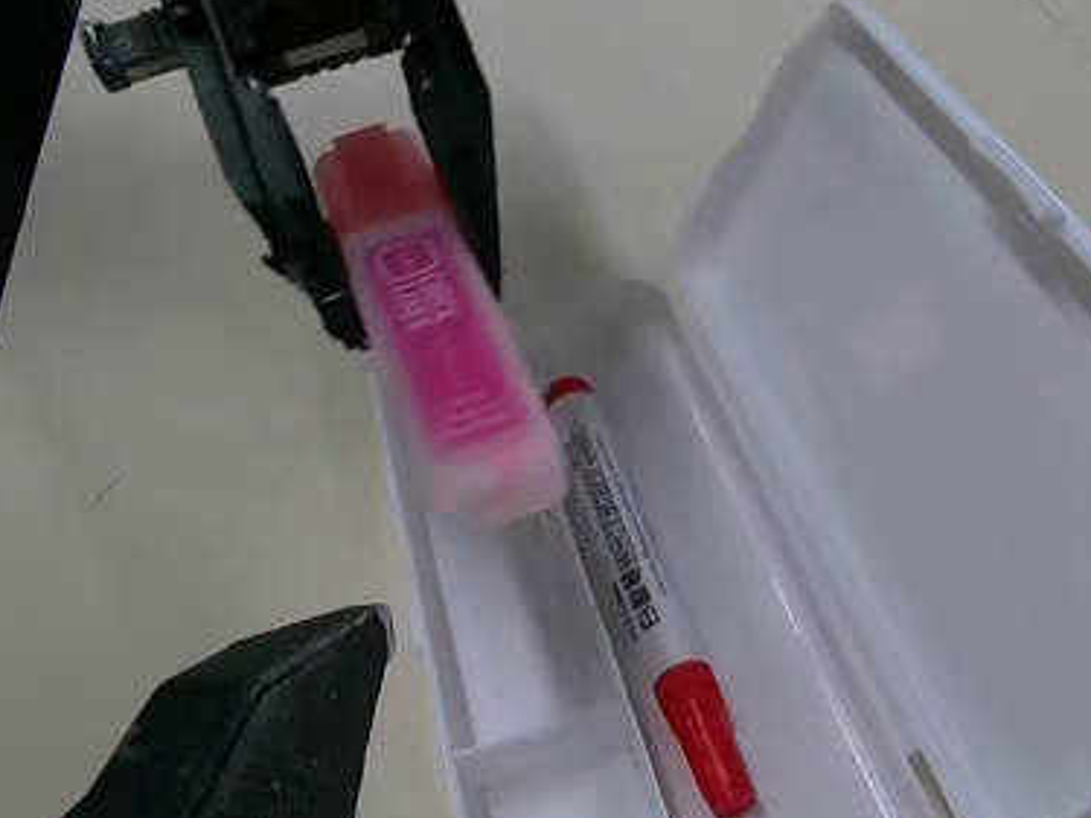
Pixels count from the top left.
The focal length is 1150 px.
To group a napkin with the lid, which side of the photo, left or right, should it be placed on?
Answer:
Right
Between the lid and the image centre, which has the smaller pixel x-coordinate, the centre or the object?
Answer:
The centre
